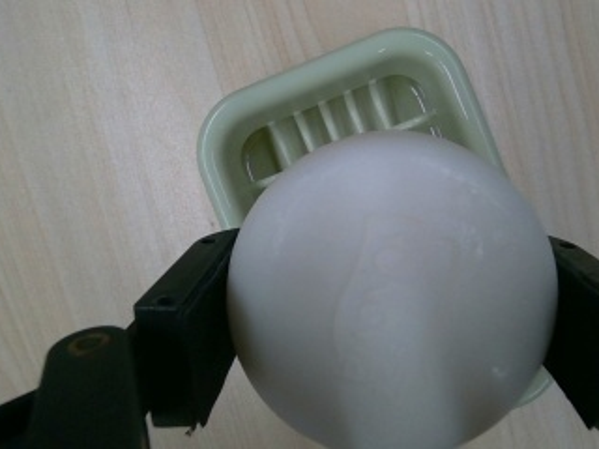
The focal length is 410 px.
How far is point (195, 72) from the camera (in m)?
0.152
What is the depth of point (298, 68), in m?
0.118
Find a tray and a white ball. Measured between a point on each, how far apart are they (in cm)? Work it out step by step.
Tray: pixel (337, 103), depth ≈ 12.8 cm
White ball: pixel (390, 296), depth ≈ 6.7 cm
Gap in the image plane ≈ 5.1 cm
Depth gap = 12.8 - 6.7 = 6.1 cm
Distance = √(gap in the image plane² + depth gap²) = √(5.1² + 6.1²) = 8.0 cm
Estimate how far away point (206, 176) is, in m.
0.119
